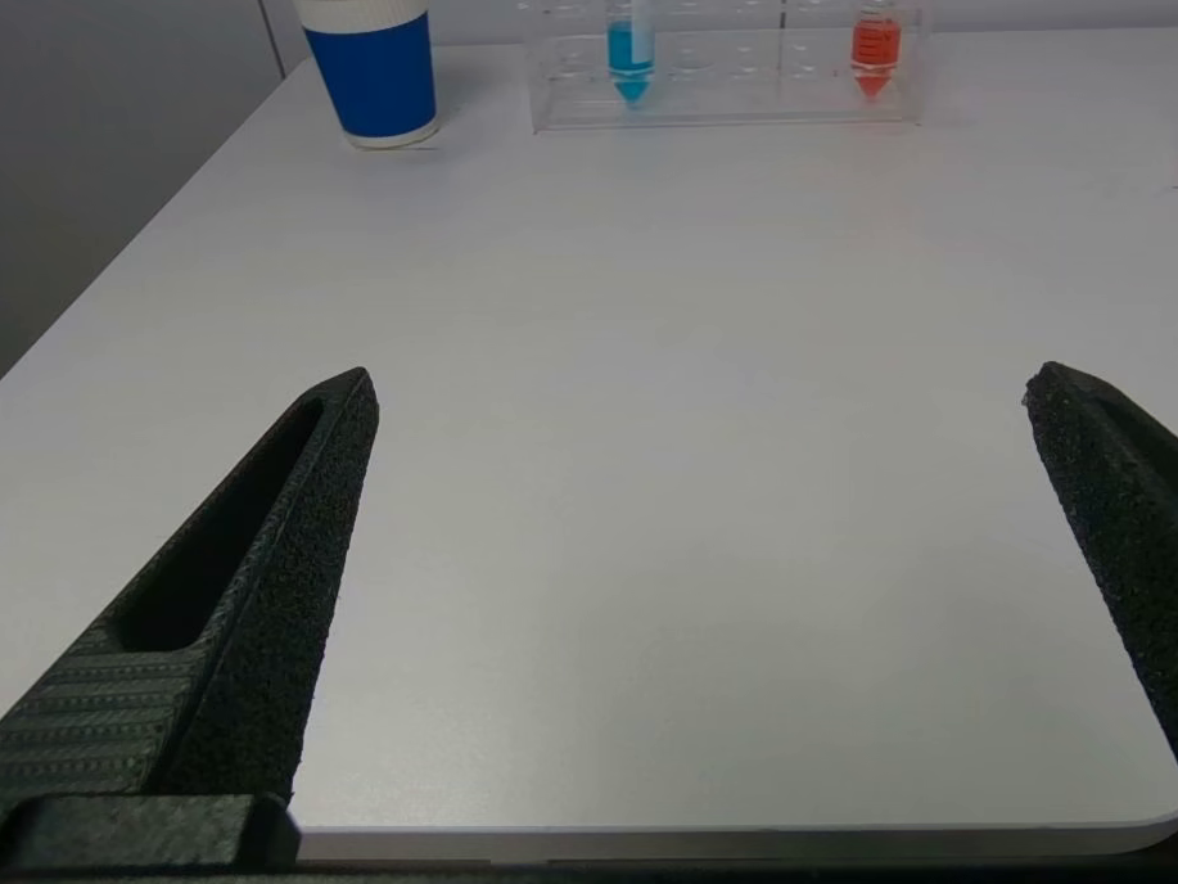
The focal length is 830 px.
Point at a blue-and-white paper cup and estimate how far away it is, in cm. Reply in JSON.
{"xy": [383, 98], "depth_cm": 47.9}
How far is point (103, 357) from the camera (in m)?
0.355
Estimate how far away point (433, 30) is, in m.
0.647
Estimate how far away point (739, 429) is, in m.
0.309
